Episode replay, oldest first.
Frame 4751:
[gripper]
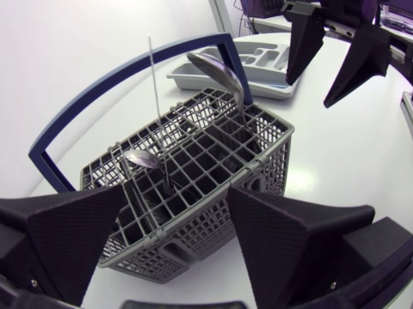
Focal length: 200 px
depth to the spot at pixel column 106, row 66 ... 59.4cm
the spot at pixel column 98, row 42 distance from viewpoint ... 53.3cm
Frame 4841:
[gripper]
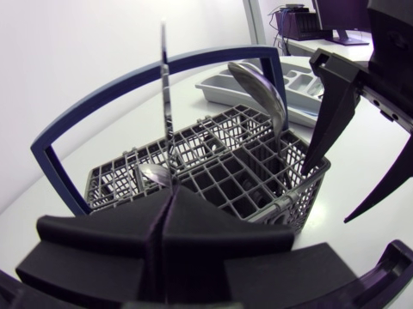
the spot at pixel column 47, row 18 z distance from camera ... 31.1cm
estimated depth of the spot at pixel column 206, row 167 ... 17.9cm
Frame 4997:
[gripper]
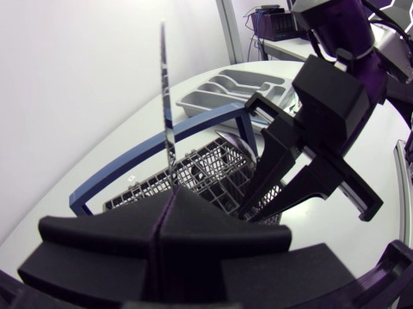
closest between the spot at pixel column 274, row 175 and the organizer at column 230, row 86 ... The spot at pixel column 274, row 175
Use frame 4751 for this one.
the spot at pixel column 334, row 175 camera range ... 24.9cm
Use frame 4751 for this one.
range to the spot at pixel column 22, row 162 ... 39.0cm
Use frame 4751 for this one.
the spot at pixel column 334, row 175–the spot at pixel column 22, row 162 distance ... 75.6cm
